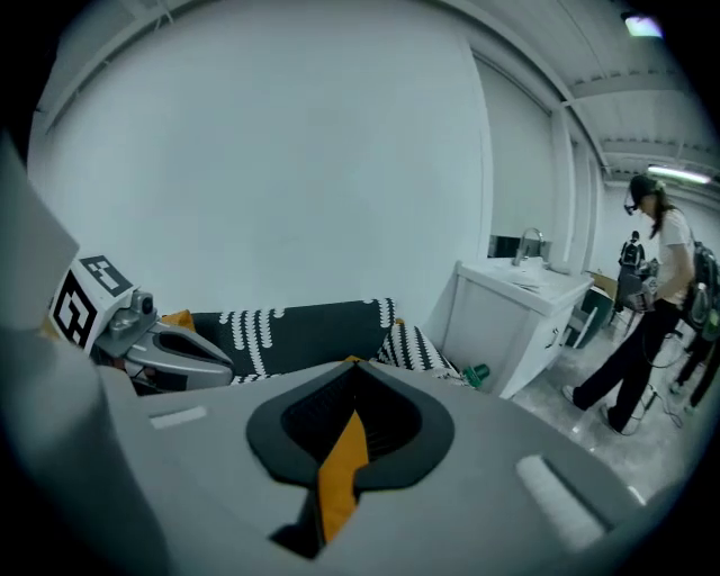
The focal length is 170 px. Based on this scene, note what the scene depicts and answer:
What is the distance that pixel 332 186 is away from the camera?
622 millimetres

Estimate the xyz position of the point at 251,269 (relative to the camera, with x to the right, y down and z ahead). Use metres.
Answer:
(-0.469, -0.069, 0.662)

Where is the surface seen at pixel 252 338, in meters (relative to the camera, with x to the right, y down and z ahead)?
(-0.483, 0.237, 0.674)

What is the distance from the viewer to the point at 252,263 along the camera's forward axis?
656 millimetres

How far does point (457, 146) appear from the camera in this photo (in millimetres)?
646

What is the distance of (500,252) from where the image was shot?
1.14 metres

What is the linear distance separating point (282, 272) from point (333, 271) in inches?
8.67

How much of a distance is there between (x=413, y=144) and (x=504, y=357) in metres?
1.05

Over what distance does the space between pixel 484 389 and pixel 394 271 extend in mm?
813

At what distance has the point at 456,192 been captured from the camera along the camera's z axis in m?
0.73

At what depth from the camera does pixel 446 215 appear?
2.476 feet

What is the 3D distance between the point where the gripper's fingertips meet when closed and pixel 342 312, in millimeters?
656

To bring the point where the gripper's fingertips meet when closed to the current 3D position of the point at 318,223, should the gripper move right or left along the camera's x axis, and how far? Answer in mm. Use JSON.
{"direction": "left", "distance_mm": 161}

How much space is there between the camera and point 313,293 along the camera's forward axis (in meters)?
0.75

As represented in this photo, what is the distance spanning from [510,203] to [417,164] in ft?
3.15

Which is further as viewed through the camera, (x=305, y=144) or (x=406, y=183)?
(x=406, y=183)

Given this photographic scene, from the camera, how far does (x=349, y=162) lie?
23.68 inches

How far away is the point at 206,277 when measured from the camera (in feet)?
2.05

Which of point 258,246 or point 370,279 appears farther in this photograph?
point 370,279

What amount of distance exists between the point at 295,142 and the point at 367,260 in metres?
0.58

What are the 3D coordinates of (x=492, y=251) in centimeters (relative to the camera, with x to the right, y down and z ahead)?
(101.2, -26.0, 110.3)

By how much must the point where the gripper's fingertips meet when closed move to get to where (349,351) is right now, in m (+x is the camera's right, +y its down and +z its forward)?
(-0.043, 0.253, 0.648)

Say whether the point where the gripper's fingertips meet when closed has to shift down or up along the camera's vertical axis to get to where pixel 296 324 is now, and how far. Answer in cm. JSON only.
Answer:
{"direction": "down", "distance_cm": 11.8}

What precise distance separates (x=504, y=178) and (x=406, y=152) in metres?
0.91
